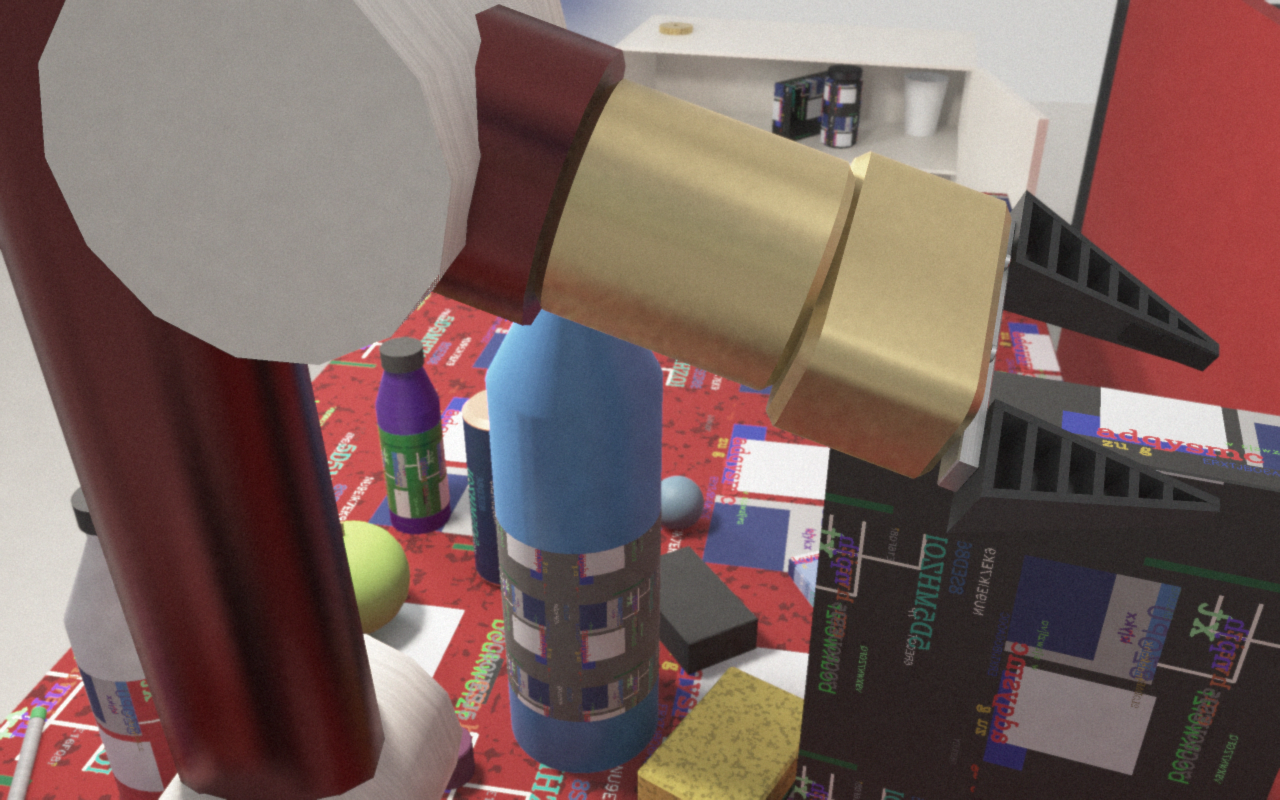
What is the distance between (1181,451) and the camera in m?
0.395

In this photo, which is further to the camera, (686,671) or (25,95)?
(686,671)

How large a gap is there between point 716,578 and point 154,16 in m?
0.554

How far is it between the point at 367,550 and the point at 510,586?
0.154 metres

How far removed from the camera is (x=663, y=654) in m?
0.717

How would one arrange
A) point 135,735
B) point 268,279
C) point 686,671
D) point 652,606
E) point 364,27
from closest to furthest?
point 364,27 → point 268,279 → point 135,735 → point 652,606 → point 686,671

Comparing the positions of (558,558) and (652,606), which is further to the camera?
(652,606)

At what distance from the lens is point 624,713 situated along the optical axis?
0.620 metres

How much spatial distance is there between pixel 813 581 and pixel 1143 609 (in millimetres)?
356

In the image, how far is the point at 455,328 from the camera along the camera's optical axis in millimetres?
1127

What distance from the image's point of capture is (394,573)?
70.9 cm

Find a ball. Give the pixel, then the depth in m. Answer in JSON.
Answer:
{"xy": [680, 503], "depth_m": 0.809}

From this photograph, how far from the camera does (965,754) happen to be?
475mm

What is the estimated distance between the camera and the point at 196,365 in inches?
13.38

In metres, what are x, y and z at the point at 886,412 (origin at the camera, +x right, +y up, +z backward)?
(0.063, -0.003, -0.285)

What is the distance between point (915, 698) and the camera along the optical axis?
0.470 meters

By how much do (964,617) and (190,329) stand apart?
306mm

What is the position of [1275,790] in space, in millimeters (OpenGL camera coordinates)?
(428, -263, -754)
